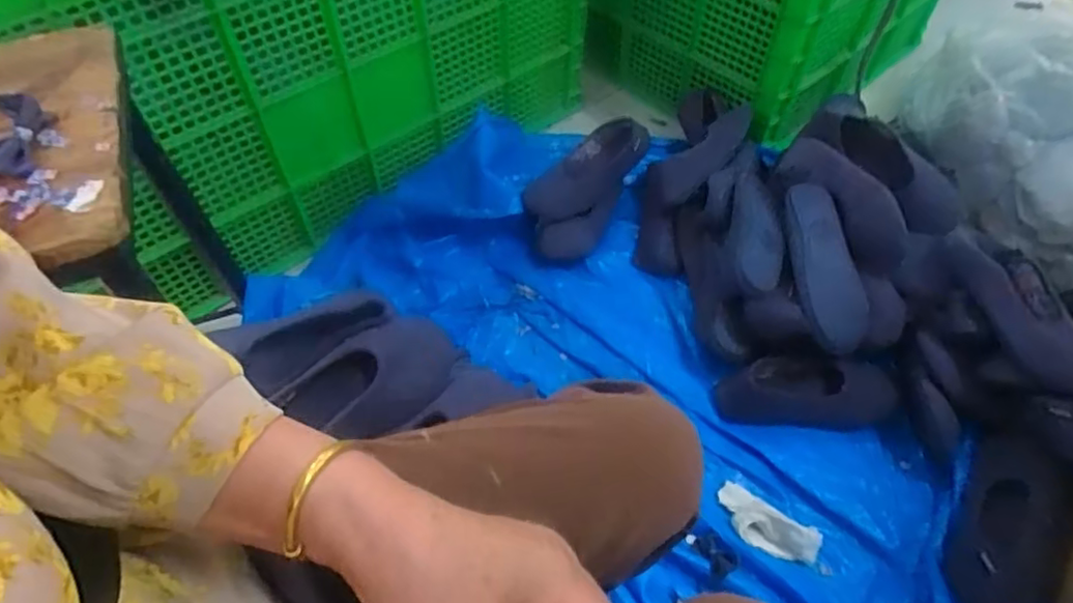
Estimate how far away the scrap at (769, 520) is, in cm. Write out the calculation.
Opposite edges: (717, 498), (817, 555)
Physical span across the line of sight ≈ 14.8 cm
Span in pixels = √((817 − 717)² + (555 − 498)²) = 115 px
Focal length ≈ 640 px
Distance from the camera = focal length × physical span ÷ span in pixels = 640 × 14.8 ÷ 115 = 82.4 cm
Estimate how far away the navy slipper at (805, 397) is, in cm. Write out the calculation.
Opposite edges: (714, 385), (898, 398)
Physical span across the line of sight ≈ 26.3 cm
Span in pixels = √((898 − 714)² + (398 − 385)²) = 184 px
Distance from the camera = focal length × physical span ÷ span in pixels = 640 × 26.3 ÷ 184 = 91.5 cm
